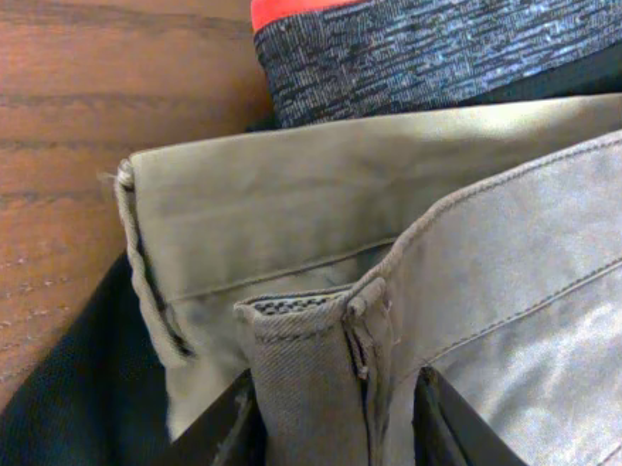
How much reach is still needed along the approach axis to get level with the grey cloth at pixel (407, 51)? 2.7 in
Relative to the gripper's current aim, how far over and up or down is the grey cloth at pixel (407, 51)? right 0.7 in / up 2.5 in
